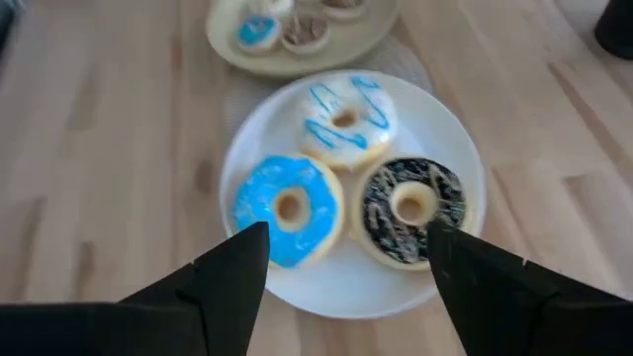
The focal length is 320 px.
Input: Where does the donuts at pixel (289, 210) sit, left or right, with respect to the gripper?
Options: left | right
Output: left
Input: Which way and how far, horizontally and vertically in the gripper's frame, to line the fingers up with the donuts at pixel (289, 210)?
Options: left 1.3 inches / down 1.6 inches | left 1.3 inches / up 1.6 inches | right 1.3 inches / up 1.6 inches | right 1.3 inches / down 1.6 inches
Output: left 1.3 inches / down 1.6 inches
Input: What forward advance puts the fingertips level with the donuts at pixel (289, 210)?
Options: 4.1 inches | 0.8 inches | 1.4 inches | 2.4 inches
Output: 4.1 inches
